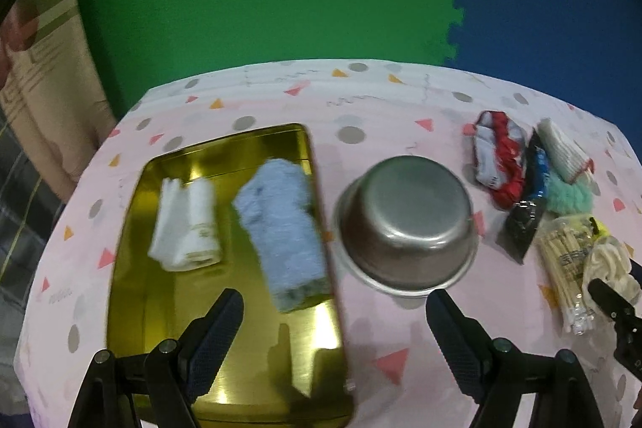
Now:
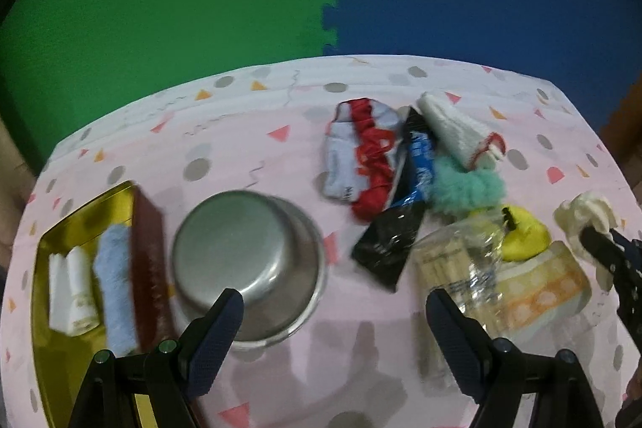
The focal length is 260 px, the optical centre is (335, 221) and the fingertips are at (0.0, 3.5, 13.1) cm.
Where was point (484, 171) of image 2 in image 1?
[583, 186]
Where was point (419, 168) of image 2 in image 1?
[544, 173]
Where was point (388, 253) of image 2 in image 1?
[525, 230]
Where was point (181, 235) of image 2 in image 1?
[370, 183]
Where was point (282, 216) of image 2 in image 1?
[462, 186]
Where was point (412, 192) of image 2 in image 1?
[541, 189]
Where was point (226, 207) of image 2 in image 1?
[418, 168]
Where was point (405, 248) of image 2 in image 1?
[534, 229]
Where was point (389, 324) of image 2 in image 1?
[522, 288]
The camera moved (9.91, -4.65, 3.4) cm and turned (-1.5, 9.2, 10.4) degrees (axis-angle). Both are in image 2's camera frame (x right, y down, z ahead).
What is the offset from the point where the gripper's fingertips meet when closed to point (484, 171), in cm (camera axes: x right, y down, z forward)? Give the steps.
Match in image 1: (583, 186)
Lens distortion: too large to triangulate
Estimated depth ≈ 18.5 cm
Right of the camera ≈ 12.2 cm
Down from the camera ≈ -4.1 cm
Offset = (right, down, depth) - fingertips = (12.2, -4.1, 18.5) - (0.0, 3.5, 13.1) = (12.2, -7.6, 5.4) cm
Between the fingers? no
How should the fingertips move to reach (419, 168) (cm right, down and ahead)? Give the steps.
Match in image 1: (544, 173)
Lens distortion: too large to triangulate
Estimated depth ≈ 19.0 cm
Right of the camera ≈ 6.4 cm
Down from the camera ≈ -4.1 cm
Offset = (right, down, depth) - fingertips = (6.4, -4.1, 19.0) - (0.0, 3.5, 13.1) = (6.4, -7.6, 5.9) cm
Between the fingers? no
